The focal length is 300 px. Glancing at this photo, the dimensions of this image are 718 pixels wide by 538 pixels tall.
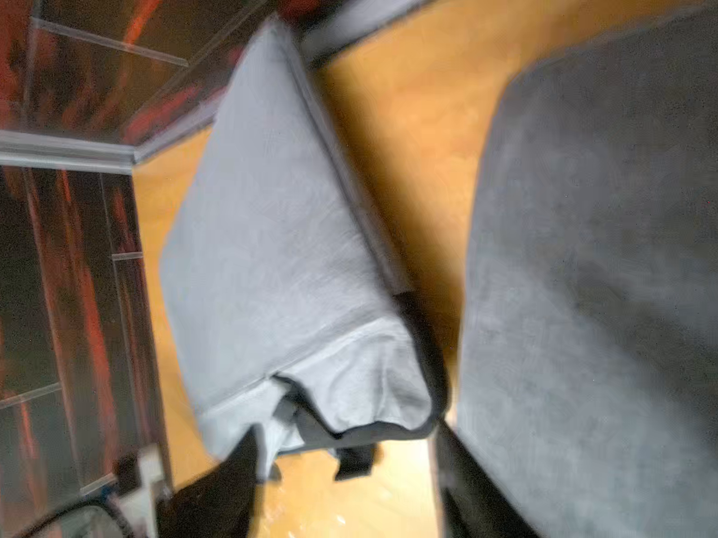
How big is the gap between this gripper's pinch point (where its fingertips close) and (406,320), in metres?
0.091

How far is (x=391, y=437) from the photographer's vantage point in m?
0.201

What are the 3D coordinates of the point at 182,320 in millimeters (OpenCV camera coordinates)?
(-223, 61, 363)

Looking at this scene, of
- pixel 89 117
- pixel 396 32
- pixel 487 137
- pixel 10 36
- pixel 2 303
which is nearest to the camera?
pixel 487 137

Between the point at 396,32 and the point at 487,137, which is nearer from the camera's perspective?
the point at 487,137

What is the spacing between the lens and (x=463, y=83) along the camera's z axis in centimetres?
17.0

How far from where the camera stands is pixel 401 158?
19.5cm

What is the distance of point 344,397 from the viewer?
0.210 metres

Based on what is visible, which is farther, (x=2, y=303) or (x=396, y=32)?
(x=2, y=303)

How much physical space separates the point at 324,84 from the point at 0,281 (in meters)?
0.705

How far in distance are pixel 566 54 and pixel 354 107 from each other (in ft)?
0.391

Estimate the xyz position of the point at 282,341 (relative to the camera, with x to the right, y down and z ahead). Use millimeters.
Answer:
(-60, 53, 229)

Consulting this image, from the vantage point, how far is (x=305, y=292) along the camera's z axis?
0.675ft

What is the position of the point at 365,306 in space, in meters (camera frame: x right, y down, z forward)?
(0.003, 0.021, 0.183)

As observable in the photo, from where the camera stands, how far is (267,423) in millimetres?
267

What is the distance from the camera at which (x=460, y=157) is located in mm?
176

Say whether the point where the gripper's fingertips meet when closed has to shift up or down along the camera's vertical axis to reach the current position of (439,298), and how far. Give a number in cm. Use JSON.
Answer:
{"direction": "up", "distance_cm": 3.3}

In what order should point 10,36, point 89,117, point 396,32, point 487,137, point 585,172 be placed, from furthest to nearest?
point 89,117 → point 10,36 → point 396,32 → point 487,137 → point 585,172

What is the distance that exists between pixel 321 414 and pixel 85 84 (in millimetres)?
430

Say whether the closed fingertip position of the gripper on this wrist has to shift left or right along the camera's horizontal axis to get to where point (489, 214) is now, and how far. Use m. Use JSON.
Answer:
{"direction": "right", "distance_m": 0.076}

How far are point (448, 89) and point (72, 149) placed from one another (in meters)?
0.688

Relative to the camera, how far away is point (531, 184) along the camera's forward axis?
151 mm

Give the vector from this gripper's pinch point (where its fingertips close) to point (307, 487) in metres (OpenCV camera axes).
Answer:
(-0.046, 0.159, 0.212)

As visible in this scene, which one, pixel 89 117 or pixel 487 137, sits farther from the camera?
pixel 89 117

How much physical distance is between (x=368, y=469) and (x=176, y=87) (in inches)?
16.20

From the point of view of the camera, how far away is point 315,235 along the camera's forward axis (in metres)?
0.200

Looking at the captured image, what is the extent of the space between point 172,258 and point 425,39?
353mm
